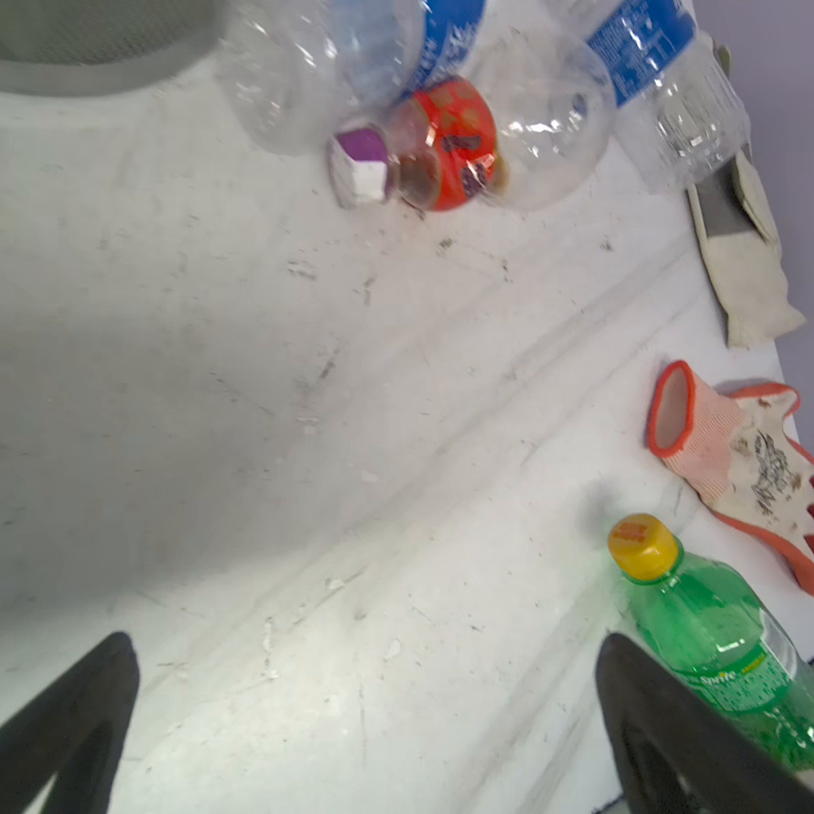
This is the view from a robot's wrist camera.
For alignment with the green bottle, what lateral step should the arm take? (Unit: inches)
7 inches right
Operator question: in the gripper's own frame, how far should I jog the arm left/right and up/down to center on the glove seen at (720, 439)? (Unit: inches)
10 inches right, then 3 inches down
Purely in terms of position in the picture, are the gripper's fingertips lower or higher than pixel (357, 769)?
higher
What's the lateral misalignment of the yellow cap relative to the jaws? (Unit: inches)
6 inches right
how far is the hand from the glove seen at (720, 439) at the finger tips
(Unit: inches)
13 inches
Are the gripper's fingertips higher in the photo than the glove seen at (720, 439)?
no
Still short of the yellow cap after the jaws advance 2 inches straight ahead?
yes
